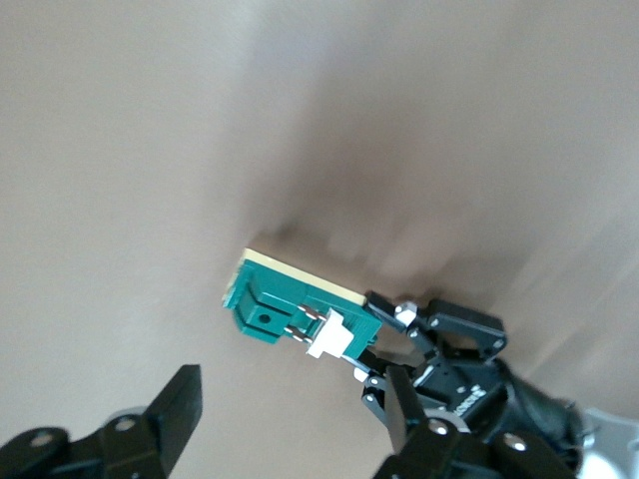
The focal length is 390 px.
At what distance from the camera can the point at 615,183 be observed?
283 millimetres

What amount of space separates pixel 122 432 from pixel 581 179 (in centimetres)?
31.7

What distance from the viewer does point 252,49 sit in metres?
0.237

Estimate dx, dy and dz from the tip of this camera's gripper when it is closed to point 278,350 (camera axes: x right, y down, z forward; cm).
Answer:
(-2.9, 4.0, 18.7)

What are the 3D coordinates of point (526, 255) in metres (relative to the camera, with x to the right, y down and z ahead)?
(0.165, 0.012, 0.310)

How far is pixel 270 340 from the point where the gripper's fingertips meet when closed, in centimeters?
12.5

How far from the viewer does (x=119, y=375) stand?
14.18 inches

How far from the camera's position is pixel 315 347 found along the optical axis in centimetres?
30.5

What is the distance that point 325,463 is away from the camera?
432mm

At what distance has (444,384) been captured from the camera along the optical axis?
30.7 cm

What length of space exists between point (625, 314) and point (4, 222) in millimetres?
517

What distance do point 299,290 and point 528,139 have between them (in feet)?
0.638

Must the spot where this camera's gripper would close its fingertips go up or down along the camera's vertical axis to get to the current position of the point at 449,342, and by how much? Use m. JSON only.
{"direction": "down", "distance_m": 0.033}

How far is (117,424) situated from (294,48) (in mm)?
218

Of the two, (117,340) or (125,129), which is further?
(117,340)

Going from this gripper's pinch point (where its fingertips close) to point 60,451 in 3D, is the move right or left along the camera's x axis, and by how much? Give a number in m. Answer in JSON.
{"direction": "left", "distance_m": 0.058}

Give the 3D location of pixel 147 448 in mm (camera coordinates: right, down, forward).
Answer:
(-46, 54, 100)

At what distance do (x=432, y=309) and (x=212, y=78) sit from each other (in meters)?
0.226

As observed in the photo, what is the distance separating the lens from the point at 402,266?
1.027 ft

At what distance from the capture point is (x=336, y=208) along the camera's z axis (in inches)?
11.31

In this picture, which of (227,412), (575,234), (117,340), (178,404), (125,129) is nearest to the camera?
(178,404)

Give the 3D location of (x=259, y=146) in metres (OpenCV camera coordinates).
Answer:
(-0.043, -0.065, 0.264)

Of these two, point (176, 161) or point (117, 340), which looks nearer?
point (176, 161)

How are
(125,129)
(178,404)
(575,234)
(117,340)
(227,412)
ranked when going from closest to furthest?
1. (178,404)
2. (125,129)
3. (575,234)
4. (117,340)
5. (227,412)

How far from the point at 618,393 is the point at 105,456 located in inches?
18.46

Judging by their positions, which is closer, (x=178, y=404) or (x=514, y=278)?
(x=178, y=404)

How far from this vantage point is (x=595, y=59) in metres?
0.244
